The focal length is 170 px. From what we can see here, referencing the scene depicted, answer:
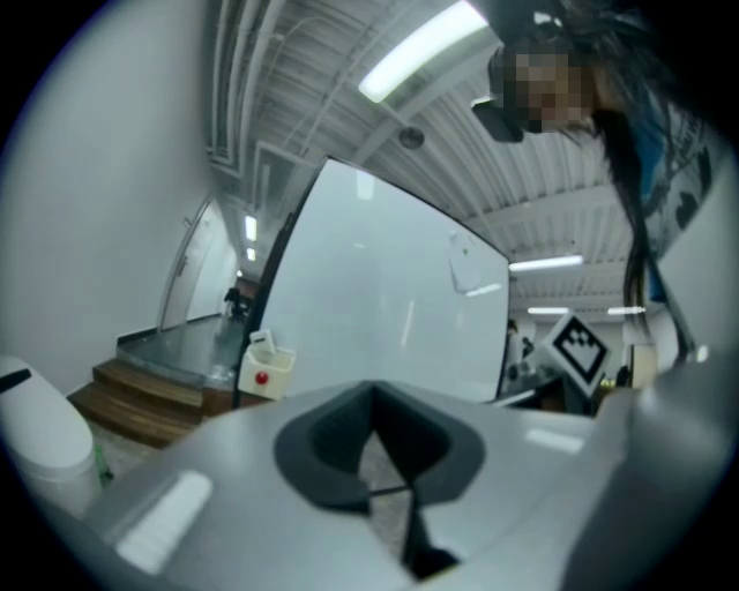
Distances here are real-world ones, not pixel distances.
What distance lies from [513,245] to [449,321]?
294.8 centimetres

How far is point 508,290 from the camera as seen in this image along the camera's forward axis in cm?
94.5

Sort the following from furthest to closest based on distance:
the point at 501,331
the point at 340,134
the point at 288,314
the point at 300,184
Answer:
the point at 300,184, the point at 340,134, the point at 501,331, the point at 288,314

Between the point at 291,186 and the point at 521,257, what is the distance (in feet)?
12.929

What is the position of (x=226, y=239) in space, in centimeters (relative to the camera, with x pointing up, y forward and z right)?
(124.6, 311.1, -320.7)

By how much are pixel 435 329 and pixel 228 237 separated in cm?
446.8

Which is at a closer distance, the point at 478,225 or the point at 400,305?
the point at 400,305

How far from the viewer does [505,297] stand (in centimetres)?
92.0

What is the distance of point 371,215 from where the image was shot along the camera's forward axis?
639 millimetres

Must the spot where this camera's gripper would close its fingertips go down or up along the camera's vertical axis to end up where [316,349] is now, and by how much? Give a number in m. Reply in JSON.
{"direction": "down", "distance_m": 0.113}

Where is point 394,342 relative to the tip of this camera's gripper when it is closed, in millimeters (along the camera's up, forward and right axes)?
(-115, 503, 73)

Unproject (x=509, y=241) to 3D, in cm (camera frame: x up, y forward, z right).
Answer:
(91.8, 244.4, 234.8)

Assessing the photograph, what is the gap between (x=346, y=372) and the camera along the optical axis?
0.538 m

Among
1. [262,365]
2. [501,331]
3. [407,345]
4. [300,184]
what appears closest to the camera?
[262,365]

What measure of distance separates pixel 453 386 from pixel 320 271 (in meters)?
0.738

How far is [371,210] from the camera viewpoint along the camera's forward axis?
2.106 ft

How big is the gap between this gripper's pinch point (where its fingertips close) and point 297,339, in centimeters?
45.8

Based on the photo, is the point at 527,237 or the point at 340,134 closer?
the point at 340,134

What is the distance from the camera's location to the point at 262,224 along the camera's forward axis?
306.9cm

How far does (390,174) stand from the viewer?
6.333ft

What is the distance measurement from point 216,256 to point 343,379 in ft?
13.352

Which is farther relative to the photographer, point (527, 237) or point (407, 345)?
point (527, 237)

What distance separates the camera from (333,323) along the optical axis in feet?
1.777

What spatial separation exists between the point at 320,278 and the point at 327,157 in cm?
52.7

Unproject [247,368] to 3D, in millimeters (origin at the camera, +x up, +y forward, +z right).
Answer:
(-175, 346, -295)

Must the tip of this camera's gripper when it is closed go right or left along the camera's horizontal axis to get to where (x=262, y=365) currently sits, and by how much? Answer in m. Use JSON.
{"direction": "left", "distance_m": 0.269}

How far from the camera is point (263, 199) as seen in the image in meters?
2.351
